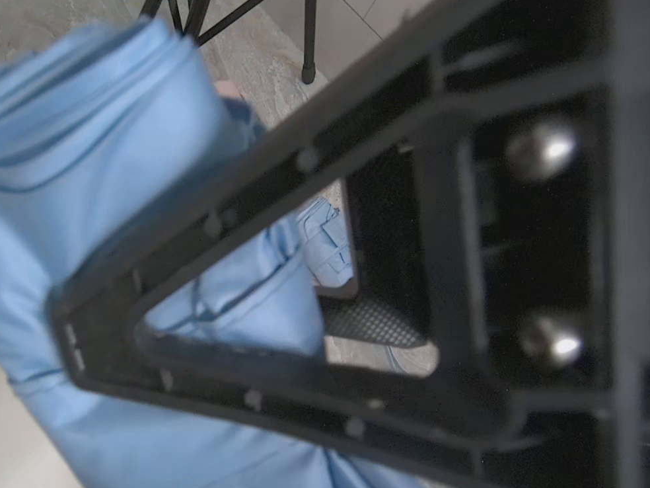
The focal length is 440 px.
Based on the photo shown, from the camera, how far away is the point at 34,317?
0.07 m

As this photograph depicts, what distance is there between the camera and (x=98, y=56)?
70 millimetres

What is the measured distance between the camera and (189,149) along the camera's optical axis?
76 millimetres

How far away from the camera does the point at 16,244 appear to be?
6.6cm

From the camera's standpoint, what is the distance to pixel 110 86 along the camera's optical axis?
0.228 ft

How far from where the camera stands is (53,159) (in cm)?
6.5

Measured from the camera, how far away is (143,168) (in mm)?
72

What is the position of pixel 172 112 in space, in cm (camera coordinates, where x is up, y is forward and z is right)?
(2.1, 7.5, -2.6)

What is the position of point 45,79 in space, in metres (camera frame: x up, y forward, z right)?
(0.027, 0.068, -0.047)

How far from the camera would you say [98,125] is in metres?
0.07

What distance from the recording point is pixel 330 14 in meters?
0.73
